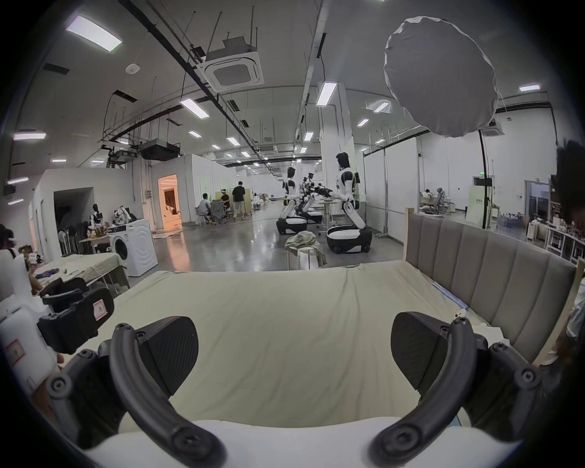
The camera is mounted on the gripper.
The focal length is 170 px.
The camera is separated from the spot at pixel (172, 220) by 688 cm.
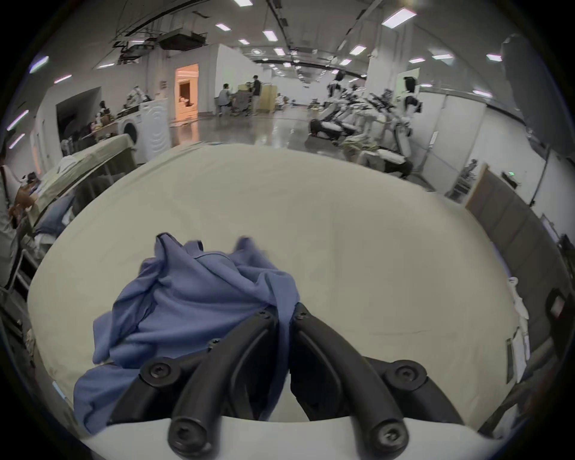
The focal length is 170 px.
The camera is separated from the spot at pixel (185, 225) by 33 cm.
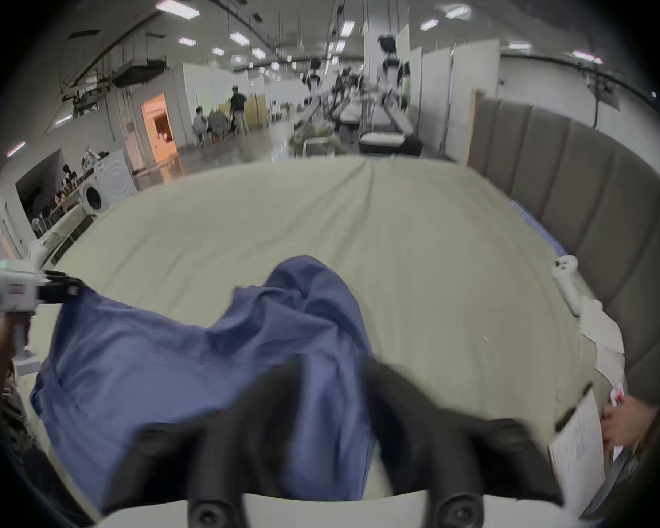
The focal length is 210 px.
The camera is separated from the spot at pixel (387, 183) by 53 cm.
